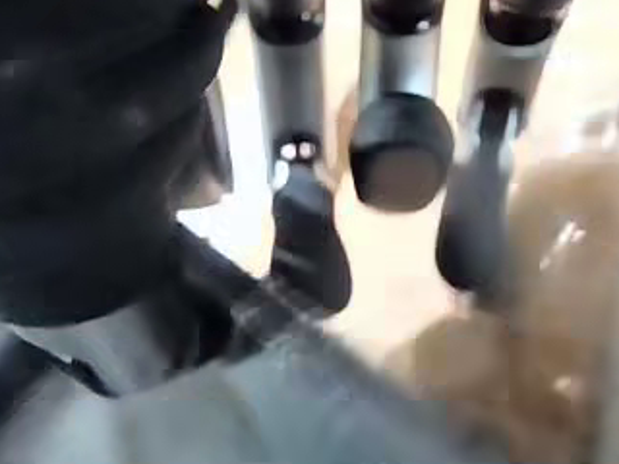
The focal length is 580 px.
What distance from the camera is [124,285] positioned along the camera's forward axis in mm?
79

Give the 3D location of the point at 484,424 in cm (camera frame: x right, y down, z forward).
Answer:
(3.3, 3.6, 11.3)

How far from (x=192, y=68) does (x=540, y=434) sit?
0.089 m

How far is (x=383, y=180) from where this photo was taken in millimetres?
129

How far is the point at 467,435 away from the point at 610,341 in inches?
1.37

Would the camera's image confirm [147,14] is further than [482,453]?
No

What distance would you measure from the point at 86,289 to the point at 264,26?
67mm

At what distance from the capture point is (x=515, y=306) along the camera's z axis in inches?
5.09

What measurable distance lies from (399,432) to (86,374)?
0.047 m

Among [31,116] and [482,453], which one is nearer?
[31,116]

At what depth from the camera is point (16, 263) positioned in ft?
0.221

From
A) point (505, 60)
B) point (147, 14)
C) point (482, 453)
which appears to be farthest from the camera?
point (505, 60)

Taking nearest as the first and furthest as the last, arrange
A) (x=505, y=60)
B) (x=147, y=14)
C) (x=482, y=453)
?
1. (x=147, y=14)
2. (x=482, y=453)
3. (x=505, y=60)

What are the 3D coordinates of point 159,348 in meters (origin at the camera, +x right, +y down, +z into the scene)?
(-0.022, 0.017, 0.087)

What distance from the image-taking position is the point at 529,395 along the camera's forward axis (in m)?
0.111

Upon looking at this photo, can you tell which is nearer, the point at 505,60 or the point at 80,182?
the point at 80,182

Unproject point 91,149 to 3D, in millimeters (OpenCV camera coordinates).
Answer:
(-22, -8, 59)

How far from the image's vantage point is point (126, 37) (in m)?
0.052

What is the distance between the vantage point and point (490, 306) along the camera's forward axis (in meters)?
0.137

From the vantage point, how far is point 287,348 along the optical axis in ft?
0.307

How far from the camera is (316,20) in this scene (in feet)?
0.393

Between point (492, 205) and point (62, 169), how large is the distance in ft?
0.320

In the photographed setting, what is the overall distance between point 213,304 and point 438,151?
0.196ft
